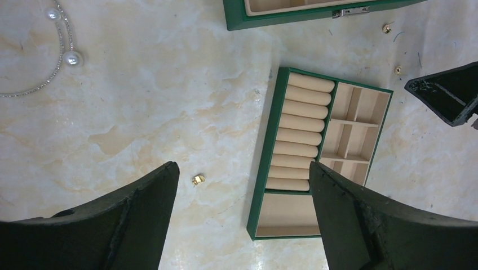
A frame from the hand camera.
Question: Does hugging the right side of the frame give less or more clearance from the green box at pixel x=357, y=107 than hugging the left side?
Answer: less

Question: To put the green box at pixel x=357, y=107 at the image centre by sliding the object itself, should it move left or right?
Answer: left

